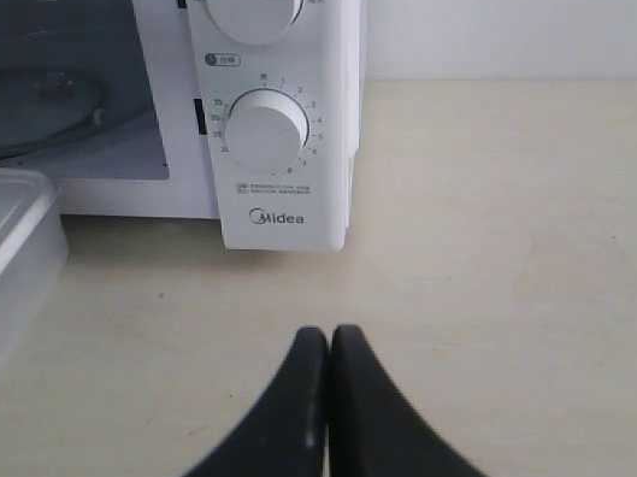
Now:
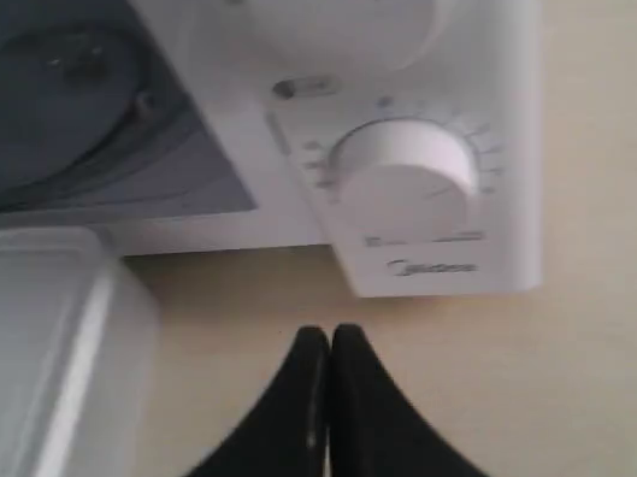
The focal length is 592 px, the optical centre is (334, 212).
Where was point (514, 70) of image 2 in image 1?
[330, 72]
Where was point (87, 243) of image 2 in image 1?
[35, 181]
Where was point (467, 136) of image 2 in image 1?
[305, 108]
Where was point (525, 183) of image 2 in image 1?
[336, 153]
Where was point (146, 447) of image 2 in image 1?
[39, 330]
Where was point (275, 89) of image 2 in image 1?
[204, 58]
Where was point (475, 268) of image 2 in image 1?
[304, 220]
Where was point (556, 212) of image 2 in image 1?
[370, 227]
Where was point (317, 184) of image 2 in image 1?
[216, 134]
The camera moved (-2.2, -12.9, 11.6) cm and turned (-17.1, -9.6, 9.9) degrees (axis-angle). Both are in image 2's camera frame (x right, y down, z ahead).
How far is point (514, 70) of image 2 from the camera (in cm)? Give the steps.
Same point in image 1: (330, 72)
Lens distortion: small
With the camera's turn undone = (330, 72) rotated by (17.1, 9.6, -9.9) degrees = (392, -143)
Shift in y = -143 − 70 = -213 px
Pixels from centre = -143 − 212 = -355 px
Depth = (focal length × move down − pixels from centre × move ahead) ÷ shift = (592 × (-12.9) − (-355) × 11.6) ÷ (-213) = (-7636.8 − (-4118)) ÷ (-213) = -3518.8 ÷ (-213) = 16.5 cm
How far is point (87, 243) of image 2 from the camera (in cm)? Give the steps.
Same point in image 1: (35, 181)
Lens distortion: small
With the camera's turn undone = (35, 181) rotated by (17.1, 9.6, -9.9) degrees = (124, 49)
Shift in y = 49 − 243 = -194 px
Pixels from centre = 49 − 212 = -163 px
Depth = (focal length × move down − pixels from centre × move ahead) ÷ shift = (592 × (-12.9) − (-163) × 11.6) ÷ (-194) = (-7636.8 − (-1890.8)) ÷ (-194) = -5746 ÷ (-194) = 29.6 cm
